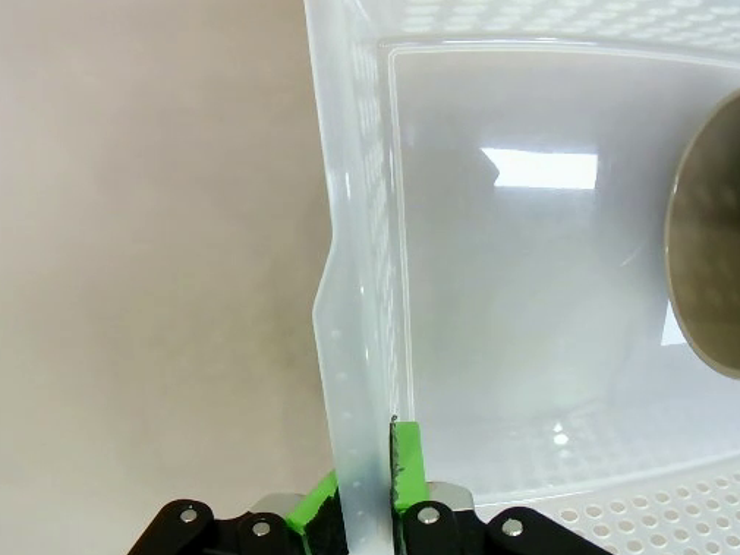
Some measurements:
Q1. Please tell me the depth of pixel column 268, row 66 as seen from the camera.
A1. It's 16.8 cm away.

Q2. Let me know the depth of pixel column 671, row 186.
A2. Roughly 17.2 cm from the viewpoint.

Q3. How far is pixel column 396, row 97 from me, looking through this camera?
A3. It's about 17.2 cm away.

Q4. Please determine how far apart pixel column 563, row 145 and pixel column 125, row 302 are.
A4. Around 18.0 cm, point to point.

